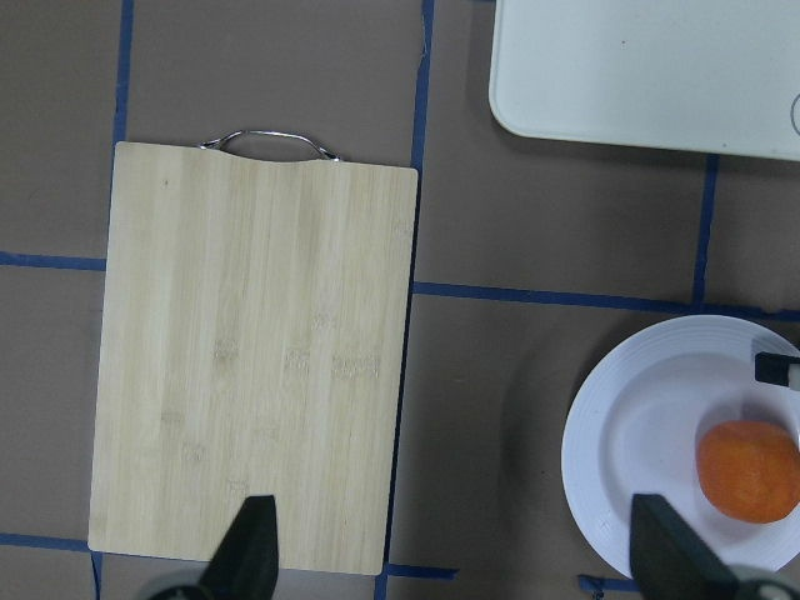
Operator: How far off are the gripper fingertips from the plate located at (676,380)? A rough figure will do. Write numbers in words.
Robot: thirty-eight centimetres
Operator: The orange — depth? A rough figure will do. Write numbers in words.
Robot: forty-three centimetres
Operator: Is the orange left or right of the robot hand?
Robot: right
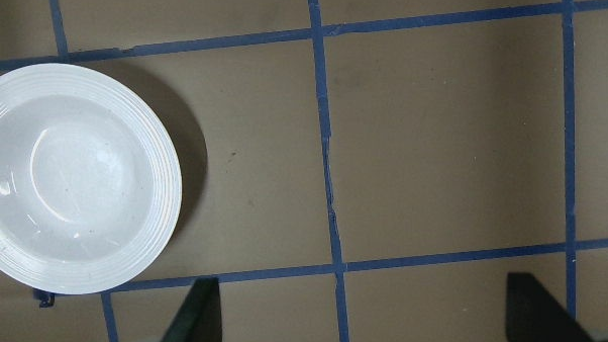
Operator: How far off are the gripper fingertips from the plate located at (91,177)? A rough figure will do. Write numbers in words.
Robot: thirty-nine centimetres
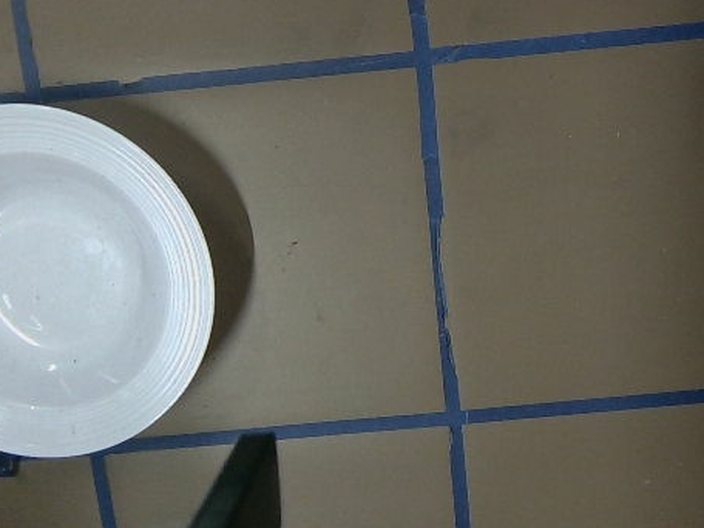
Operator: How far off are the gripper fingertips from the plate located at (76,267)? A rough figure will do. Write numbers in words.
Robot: thirty-nine centimetres
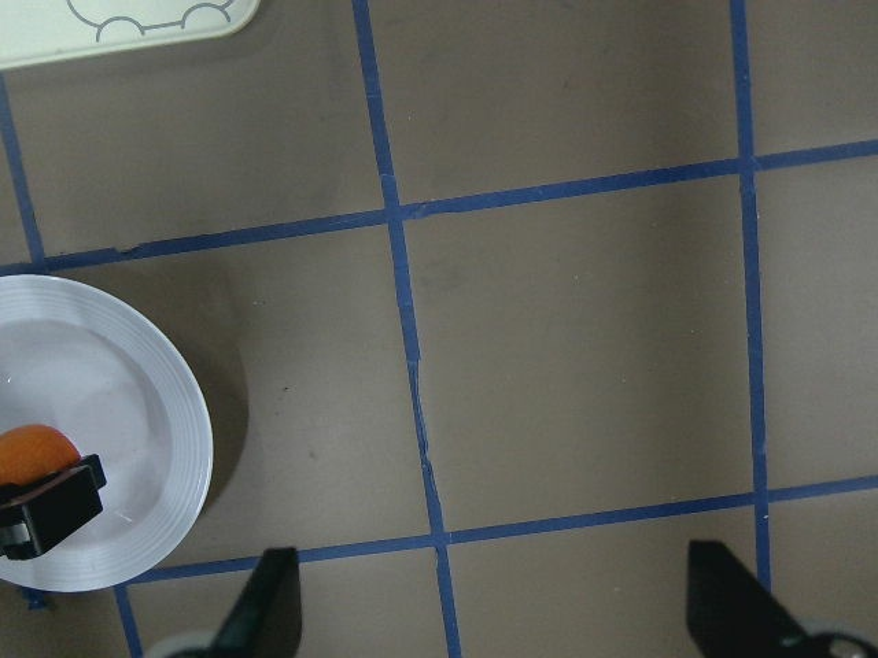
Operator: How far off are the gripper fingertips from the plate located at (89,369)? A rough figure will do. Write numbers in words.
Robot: thirty-eight centimetres
